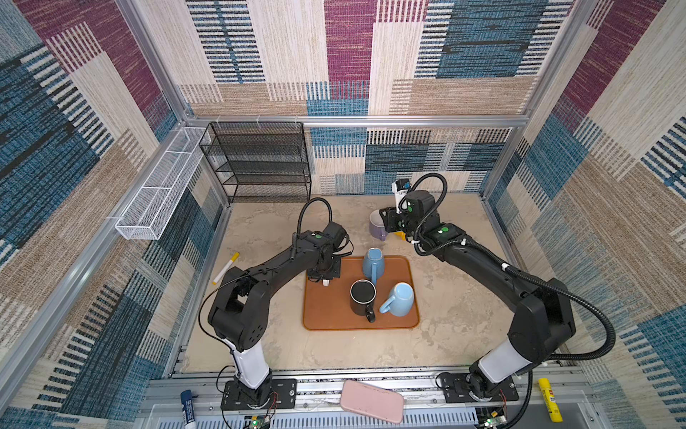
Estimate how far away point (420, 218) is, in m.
0.655
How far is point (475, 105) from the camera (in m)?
0.949
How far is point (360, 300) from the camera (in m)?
0.816
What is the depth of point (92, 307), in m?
0.609
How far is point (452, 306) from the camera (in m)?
0.910
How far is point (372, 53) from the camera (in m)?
0.808
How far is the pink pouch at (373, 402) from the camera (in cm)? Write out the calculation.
Actual size ~ 17.2 cm
Opposite edges: (341, 393), (405, 411)
Size in the image = sqrt((405 - 341)**2 + (411 - 393)**2) = 66 px
Focal length ~ 270 px
Depth = focal length * actual size / size in the image = 270 * 17.2 / 66 = 70.4 cm
